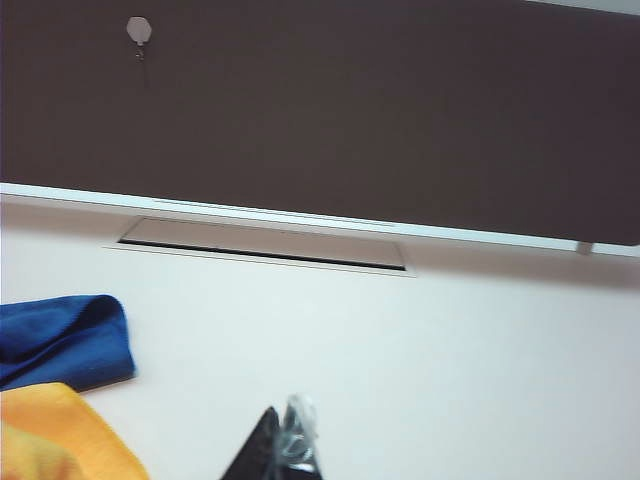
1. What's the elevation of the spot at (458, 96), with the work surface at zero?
21.8cm.
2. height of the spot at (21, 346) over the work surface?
2.1cm.
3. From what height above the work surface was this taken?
25.2cm.
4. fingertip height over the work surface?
18.1cm.
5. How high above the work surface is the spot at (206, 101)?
17.2cm.
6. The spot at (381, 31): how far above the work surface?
28.6cm.
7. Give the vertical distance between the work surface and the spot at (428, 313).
0.0cm.
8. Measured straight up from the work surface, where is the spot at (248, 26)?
27.3cm.
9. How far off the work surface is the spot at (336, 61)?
24.4cm.
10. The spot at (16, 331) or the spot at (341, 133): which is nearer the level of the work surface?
The spot at (16, 331).
